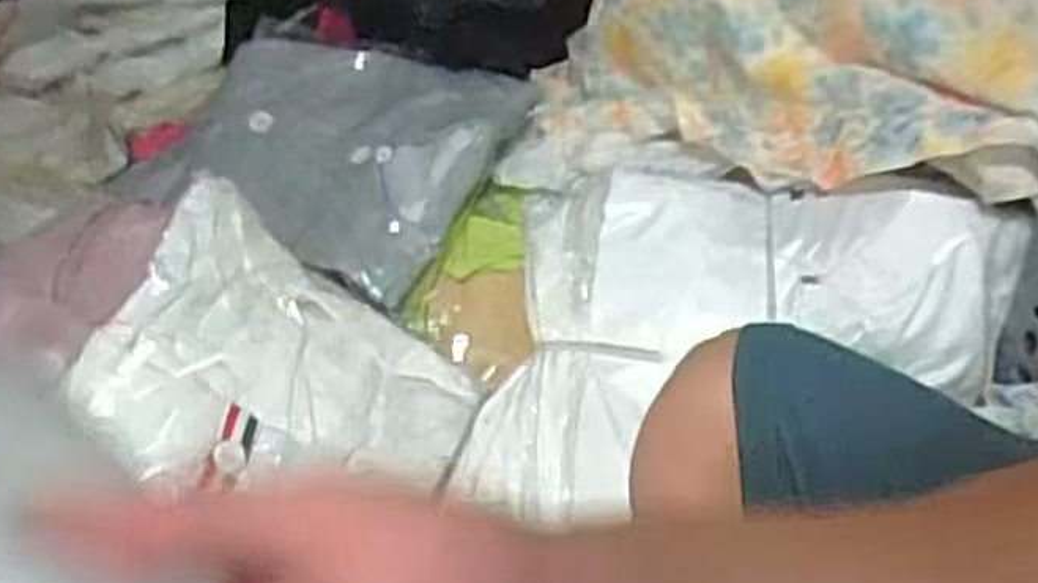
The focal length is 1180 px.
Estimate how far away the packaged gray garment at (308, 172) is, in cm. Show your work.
Edges: (112, 190), (533, 88)
Real size ~ 29.6 cm
Size in pixels = sqrt((533 - 112)**2 + (190 - 88)**2) = 433 px
Distance = focal length * real size / size in pixels = 1180 * 29.6 / 433 = 80.7 cm
